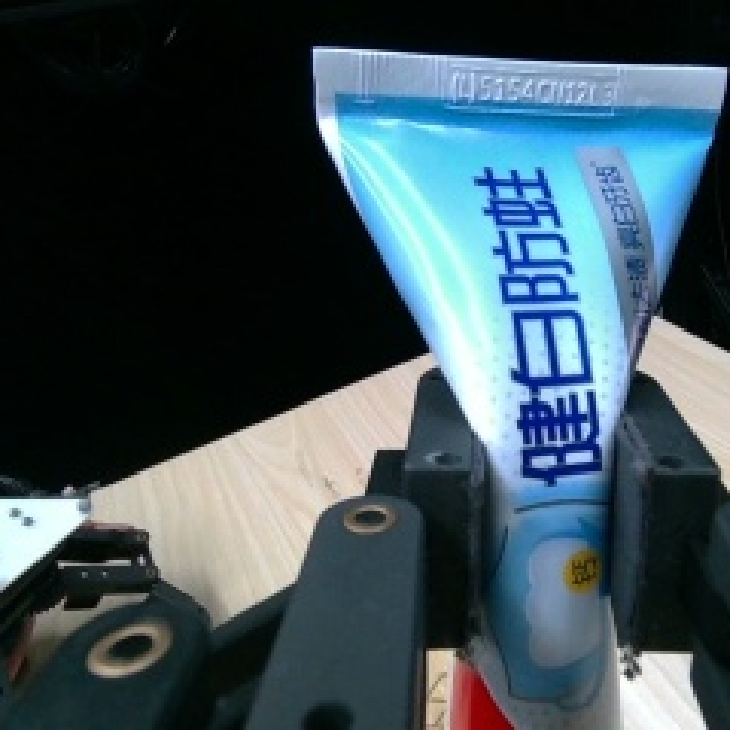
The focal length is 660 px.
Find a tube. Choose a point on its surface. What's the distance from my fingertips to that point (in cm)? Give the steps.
Where the fingertips would meet: pixel (519, 403), depth ≈ 11.2 cm
Tube: pixel (539, 351), depth ≈ 8.6 cm
Forward = object depth − fingertip depth = 8.6 − 11.2 = -2.6 cm
Right of the fingertips ≈ 0.1 cm
Down from the fingertips ≈ -0.8 cm
Total distance = √(forward² + right² + down²) = √((-2.6)² + 0.1² + (-0.8)²) = 2.7 cm
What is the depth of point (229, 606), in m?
0.403
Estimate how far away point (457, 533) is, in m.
0.077
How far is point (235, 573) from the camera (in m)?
0.427
